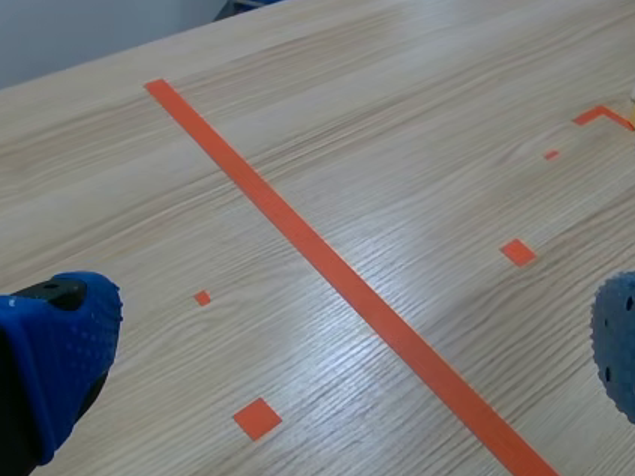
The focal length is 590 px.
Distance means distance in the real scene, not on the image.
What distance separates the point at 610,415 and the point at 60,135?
0.442 metres

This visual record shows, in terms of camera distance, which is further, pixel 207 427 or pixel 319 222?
pixel 319 222

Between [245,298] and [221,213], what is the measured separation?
7.9cm

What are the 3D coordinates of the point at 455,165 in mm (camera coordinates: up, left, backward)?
(57, -110, -478)

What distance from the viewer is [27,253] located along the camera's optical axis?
393mm

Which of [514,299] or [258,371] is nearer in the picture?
[258,371]

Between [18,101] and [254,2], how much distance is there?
5.527ft

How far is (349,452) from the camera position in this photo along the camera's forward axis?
1.014ft

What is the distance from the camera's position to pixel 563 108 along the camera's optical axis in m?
0.540

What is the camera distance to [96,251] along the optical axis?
1.304 feet

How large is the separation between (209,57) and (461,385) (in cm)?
39.1

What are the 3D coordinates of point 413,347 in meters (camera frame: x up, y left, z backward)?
(-0.067, -0.058, -0.357)

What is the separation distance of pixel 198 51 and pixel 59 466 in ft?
1.333

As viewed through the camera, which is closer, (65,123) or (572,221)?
(572,221)

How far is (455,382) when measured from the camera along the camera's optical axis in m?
0.341

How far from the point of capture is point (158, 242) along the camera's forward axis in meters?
0.405

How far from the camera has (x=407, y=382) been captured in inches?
13.38

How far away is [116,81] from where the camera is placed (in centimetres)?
53.3

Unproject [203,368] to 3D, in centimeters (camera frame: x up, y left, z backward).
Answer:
(-7.6, 6.7, -34.0)

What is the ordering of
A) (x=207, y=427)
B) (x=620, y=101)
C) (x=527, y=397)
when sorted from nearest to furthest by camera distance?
(x=207, y=427) → (x=527, y=397) → (x=620, y=101)

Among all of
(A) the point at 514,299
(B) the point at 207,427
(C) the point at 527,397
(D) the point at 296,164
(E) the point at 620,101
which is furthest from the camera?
(E) the point at 620,101

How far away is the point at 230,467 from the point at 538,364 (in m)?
0.191

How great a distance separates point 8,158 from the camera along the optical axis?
45.7cm
